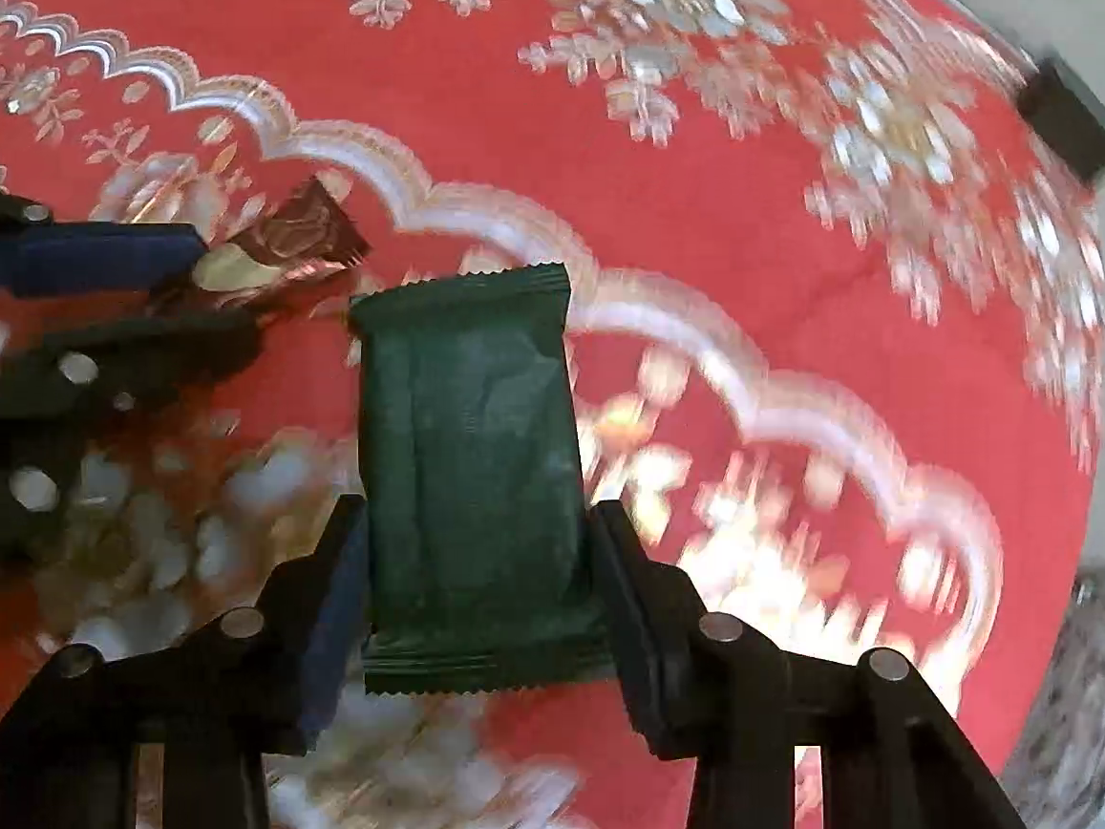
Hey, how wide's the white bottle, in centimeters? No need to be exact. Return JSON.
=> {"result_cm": null}
